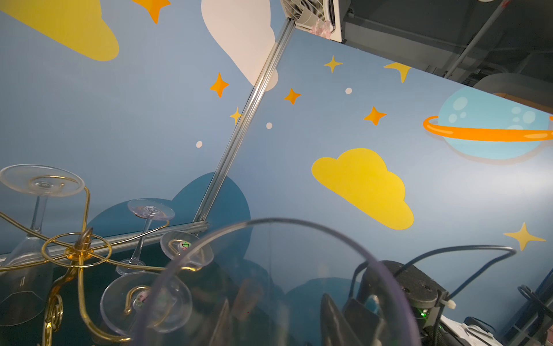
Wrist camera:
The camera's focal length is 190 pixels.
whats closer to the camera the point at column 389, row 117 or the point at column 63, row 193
the point at column 63, row 193

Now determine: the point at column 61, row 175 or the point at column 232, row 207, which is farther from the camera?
the point at column 232, row 207

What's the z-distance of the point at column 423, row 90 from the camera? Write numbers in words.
fifty-eight centimetres

